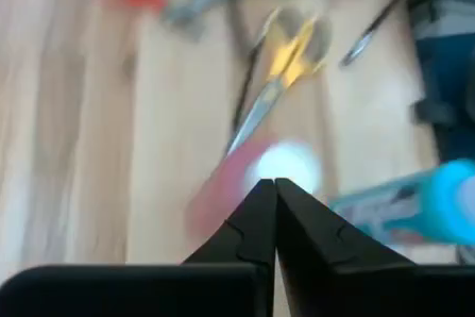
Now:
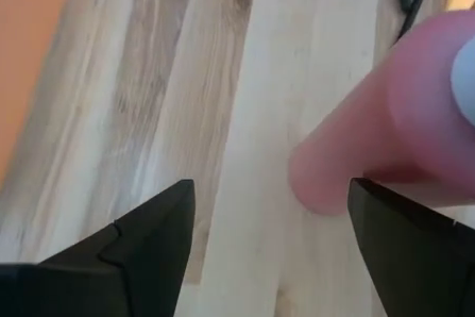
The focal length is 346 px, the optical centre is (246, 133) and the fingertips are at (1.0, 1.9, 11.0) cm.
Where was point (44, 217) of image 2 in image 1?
out of view
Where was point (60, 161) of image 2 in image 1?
out of view
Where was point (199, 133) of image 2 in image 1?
[108, 178]
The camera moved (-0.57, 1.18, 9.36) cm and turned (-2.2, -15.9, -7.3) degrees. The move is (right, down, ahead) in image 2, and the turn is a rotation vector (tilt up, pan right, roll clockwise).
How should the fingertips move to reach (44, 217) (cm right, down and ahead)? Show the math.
In image 1: out of view, so can't triangulate
Estimated depth ≈ 20.1 cm
Right of the camera ≈ -11.9 cm
Down from the camera ≈ 4.9 cm
Offset = (right, down, depth) - fingertips = (-11.9, 4.9, 20.1) - (1.0, 1.9, 11.0) = (-12.9, 3.0, 9.1) cm
Between the fingers? no
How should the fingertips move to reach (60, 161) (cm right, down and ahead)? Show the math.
In image 1: out of view, so can't triangulate
Estimated depth ≈ 20.9 cm
Right of the camera ≈ -11.4 cm
Down from the camera ≈ 1.7 cm
Offset = (right, down, depth) - fingertips = (-11.4, 1.7, 20.9) - (1.0, 1.9, 11.0) = (-12.4, -0.2, 9.9) cm
Between the fingers? no
